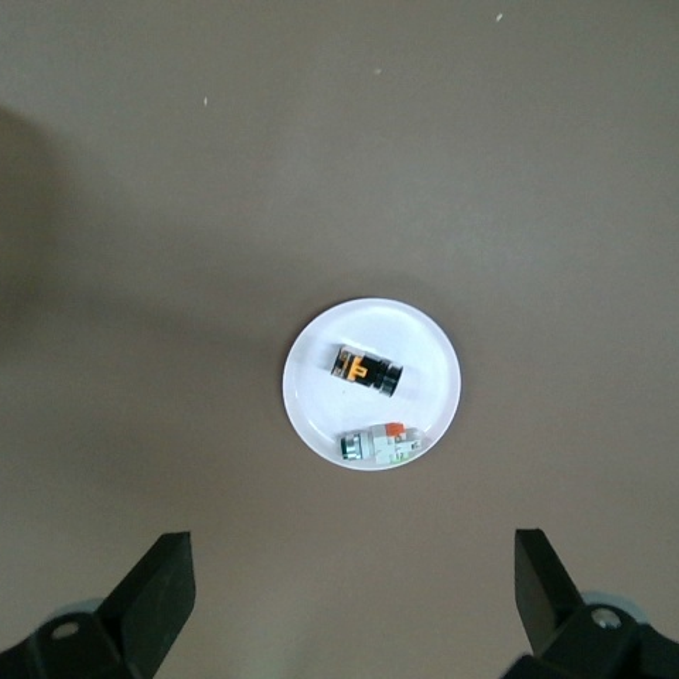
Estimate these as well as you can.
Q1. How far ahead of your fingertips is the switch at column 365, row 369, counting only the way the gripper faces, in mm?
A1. 382

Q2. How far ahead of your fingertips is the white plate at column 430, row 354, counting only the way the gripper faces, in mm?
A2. 421

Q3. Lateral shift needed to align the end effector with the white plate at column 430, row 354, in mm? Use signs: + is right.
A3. 59

